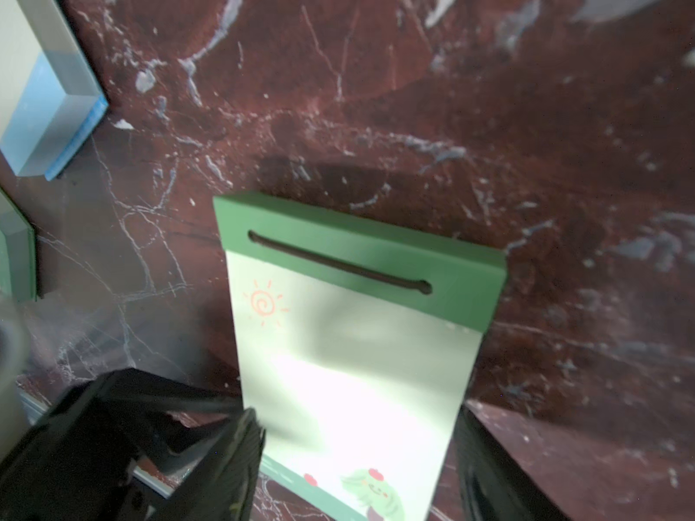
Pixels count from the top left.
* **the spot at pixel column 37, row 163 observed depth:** 16.4cm.
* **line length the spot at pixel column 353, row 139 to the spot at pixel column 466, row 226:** 4.2cm.
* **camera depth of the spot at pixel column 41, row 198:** 19.8cm.
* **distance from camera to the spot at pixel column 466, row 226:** 8.5cm.
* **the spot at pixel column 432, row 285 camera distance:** 7.5cm.
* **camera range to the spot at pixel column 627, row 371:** 7.9cm.
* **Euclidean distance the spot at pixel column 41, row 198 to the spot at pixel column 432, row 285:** 25.9cm.
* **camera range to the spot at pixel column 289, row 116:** 9.8cm.
